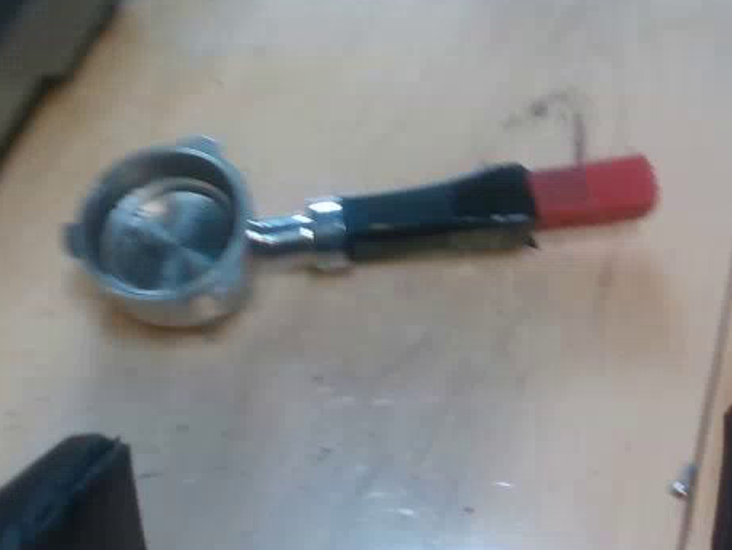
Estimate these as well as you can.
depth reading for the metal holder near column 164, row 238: 35.0 cm
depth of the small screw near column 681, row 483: 33.0 cm
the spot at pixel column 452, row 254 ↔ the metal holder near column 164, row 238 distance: 10.7 cm
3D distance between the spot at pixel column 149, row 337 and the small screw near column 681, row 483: 19.3 cm
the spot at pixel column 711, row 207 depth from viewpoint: 38.0 cm
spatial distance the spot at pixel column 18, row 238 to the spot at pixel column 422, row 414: 16.5 cm
